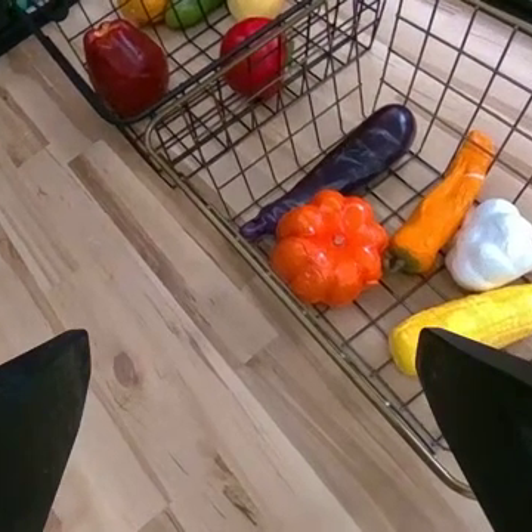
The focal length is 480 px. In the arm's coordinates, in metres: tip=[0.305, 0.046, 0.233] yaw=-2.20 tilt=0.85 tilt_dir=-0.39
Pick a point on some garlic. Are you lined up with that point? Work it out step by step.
Garlic: at (497, 243)
Going straight down, the gripper lands at: (325, 452)
Error right in the picture ≈ 0.123 m
Error up in the picture ≈ 0.120 m
Picture right, in the arm's axes = (cos(yaw), sin(yaw)) = (cos(-2.20), sin(-2.20)) = (-0.589, -0.808)
Picture up, in the arm's axes = (-sin(yaw), cos(yaw)) = (0.808, -0.589)
Move = error right × picture right + error up × picture up = 0.123 × (-0.589, -0.808) + 0.120 × (0.808, -0.589) = (0.025, -0.170) m
New position = tip + move = (0.305, 0.046) + (0.025, -0.170) = (0.330, -0.124) m
Distance to move = √(0.025² + (-0.170)²) = 0.172 m
Lined up (within 0.02 m)? 0.172 ≥ 0.02, so no
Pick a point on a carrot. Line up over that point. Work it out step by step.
Carrot: at (442, 207)
Going straight down, the gripper lands at: (325, 452)
Error right in the picture ≈ 0.099 m
Error up in the picture ≈ 0.160 m
Picture right, in the arm's axes = (cos(yaw), sin(yaw)) = (cos(-2.20), sin(-2.20)) = (-0.589, -0.808)
Picture up, in the arm's axes = (-sin(yaw), cos(yaw)) = (0.808, -0.589)
Move = error right × picture right + error up × picture up = 0.099 × (-0.589, -0.808) + 0.160 × (0.808, -0.589) = (0.071, -0.174) m
New position = tip + move = (0.305, 0.046) + (0.071, -0.174) = (0.376, -0.128) m
Distance to move = √(0.071² + (-0.174)²) = 0.188 m
Already lined up (within 0.02 m)? 0.188 ≥ 0.02, so no
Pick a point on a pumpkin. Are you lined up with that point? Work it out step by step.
Pumpkin: at (330, 247)
Going straight down, the gripper lands at: (325, 452)
Error right in the picture ≈ 0.018 m
Error up in the picture ≈ 0.125 m
Picture right, in the arm's axes = (cos(yaw), sin(yaw)) = (cos(-2.20), sin(-2.20)) = (-0.589, -0.808)
Picture up, in the arm's axes = (-sin(yaw), cos(yaw)) = (0.808, -0.589)
Move = error right × picture right + error up × picture up = 0.018 × (-0.589, -0.808) + 0.125 × (0.808, -0.589) = (0.090, -0.088) m
New position = tip + move = (0.305, 0.046) + (0.090, -0.088) = (0.395, -0.042) m
Distance to move = √(0.090² + (-0.088)²) = 0.126 m
Lined up (within 0.02 m)? 0.126 ≥ 0.02, so no
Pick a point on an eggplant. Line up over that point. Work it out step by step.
Eggplant: at (336, 167)
Going straight down, the gripper lands at: (325, 452)
Error right in the picture ≈ 0.030 m
Error up in the picture ≈ 0.206 m
Picture right, in the arm's axes = (cos(yaw), sin(yaw)) = (cos(-2.20), sin(-2.20)) = (-0.589, -0.808)
Picture up, in the arm's axes = (-sin(yaw), cos(yaw)) = (0.808, -0.589)
Move = error right × picture right + error up × picture up = 0.030 × (-0.589, -0.808) + 0.206 × (0.808, -0.589) = (0.149, -0.146) m
New position = tip + move = (0.305, 0.046) + (0.149, -0.146) = (0.454, -0.100) m
Distance to move = √(0.149² + (-0.146)²) = 0.209 m
Already lined up (within 0.02 m)? 0.209 ≥ 0.02, so no
